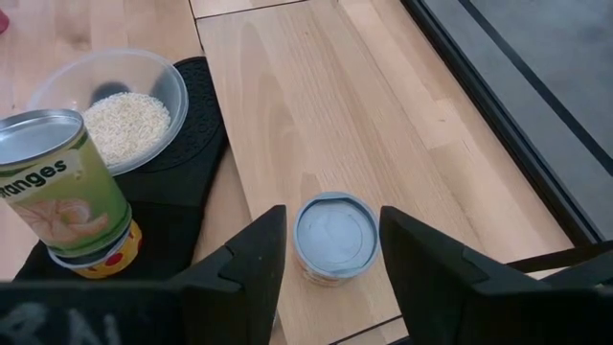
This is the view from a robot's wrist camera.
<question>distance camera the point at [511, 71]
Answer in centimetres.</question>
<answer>170.0</answer>
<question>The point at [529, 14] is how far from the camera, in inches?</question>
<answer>76.6</answer>
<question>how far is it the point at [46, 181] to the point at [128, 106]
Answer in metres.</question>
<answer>0.180</answer>
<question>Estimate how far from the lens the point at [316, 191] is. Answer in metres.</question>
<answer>0.304</answer>
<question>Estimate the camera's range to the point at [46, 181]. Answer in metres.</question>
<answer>0.204</answer>
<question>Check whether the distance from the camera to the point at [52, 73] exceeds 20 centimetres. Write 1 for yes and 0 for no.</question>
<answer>1</answer>
